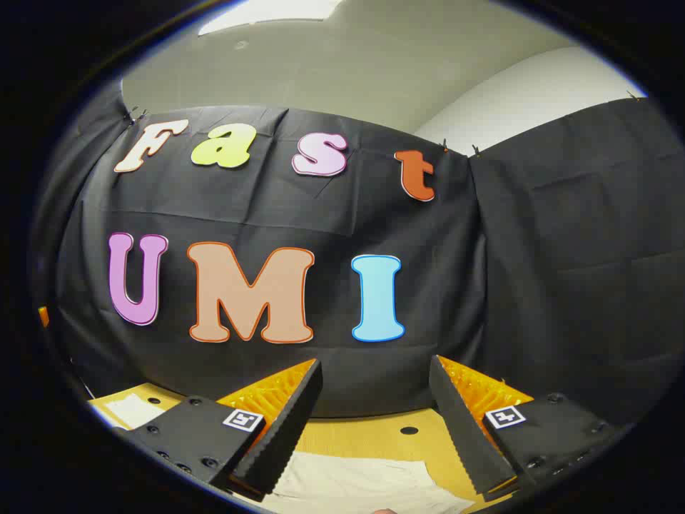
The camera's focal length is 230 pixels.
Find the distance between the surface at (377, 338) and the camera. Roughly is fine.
Roughly 632 mm.
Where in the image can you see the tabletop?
(374, 432)
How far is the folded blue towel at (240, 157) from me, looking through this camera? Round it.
There isn't a folded blue towel in this view.
